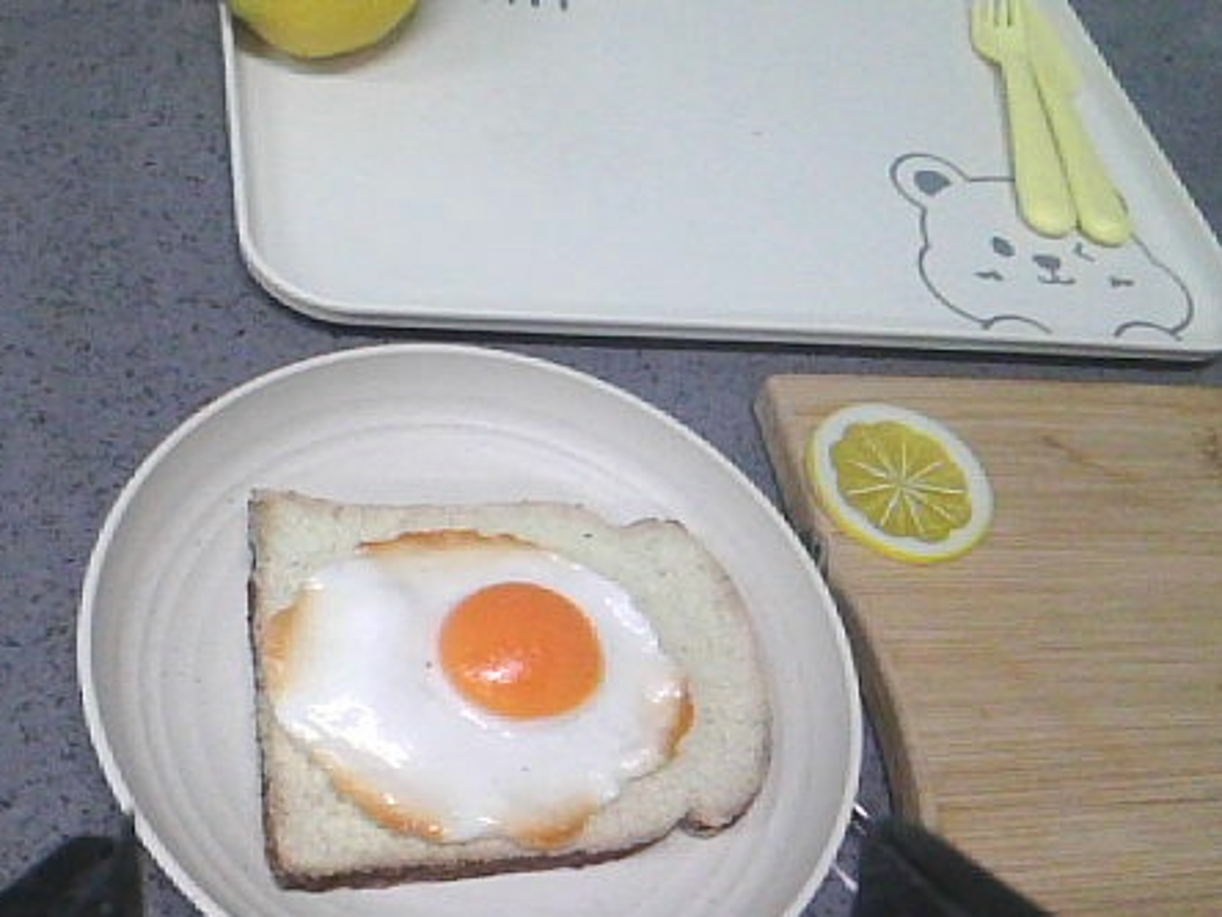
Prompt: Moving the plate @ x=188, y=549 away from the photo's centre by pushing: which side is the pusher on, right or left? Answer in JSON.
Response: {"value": "right"}

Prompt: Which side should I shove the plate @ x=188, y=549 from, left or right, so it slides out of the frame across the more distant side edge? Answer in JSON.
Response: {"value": "left"}

